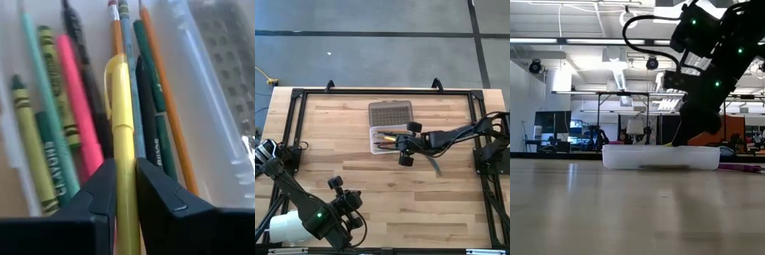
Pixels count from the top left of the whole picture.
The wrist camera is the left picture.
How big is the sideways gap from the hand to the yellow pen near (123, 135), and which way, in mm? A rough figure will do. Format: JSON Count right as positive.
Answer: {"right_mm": -1}
